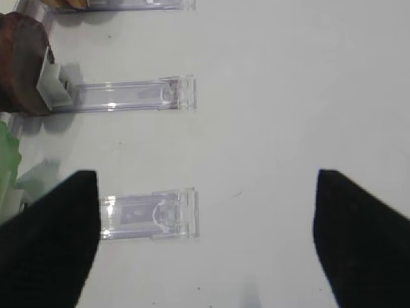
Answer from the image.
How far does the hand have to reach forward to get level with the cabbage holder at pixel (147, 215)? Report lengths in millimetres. 173 millimetres
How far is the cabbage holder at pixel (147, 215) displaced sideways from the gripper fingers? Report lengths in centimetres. 4.8 centimetres left
